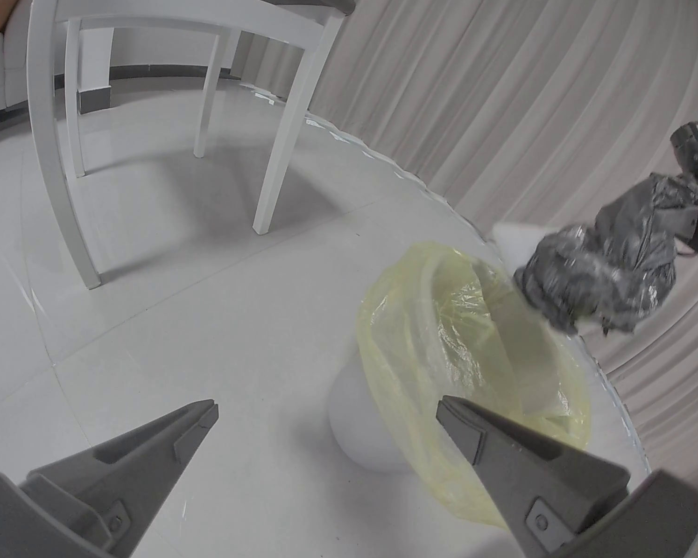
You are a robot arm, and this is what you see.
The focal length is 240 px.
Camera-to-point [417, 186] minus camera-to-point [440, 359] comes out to 112.7 centimeters.
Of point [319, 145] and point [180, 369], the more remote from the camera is point [319, 145].
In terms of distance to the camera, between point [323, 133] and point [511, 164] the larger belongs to point [323, 133].
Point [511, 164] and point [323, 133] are 99.2 centimeters apart.
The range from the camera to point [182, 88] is 99.2 centimeters.
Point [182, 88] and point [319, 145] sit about 96.1 centimeters from each other.
